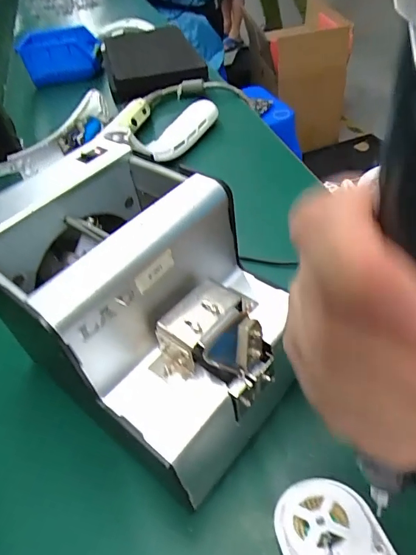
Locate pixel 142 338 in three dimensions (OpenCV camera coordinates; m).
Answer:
(-0.037, 0.034, 0.229)

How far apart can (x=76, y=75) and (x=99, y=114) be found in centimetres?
23.8

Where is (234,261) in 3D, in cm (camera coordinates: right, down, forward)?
(1.8, -1.1, 27.6)

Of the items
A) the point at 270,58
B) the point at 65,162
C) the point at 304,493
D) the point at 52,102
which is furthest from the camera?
the point at 270,58

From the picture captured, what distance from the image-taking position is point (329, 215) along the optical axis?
11.7 centimetres

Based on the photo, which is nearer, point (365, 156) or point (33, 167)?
point (33, 167)

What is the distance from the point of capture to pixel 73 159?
0.270 meters

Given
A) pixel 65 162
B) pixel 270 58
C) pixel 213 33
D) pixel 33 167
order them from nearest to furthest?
pixel 65 162 → pixel 33 167 → pixel 213 33 → pixel 270 58

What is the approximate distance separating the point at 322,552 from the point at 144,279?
0.524 feet

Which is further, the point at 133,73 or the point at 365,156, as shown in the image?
the point at 365,156

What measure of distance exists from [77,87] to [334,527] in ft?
2.720

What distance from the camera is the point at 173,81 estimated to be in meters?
0.676

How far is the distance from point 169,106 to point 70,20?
2.527ft

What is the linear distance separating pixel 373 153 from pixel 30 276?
1.960m

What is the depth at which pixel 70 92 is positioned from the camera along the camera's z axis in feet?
2.608

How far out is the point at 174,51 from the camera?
29.51 inches

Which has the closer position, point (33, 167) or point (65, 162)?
point (65, 162)

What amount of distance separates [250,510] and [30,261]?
204mm

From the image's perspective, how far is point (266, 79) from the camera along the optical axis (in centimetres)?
199.6

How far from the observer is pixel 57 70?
774mm

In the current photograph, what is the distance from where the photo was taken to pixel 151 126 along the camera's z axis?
25.30 inches

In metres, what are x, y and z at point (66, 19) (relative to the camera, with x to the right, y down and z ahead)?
(-0.403, -0.737, 1.173)

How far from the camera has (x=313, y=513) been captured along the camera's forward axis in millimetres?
220
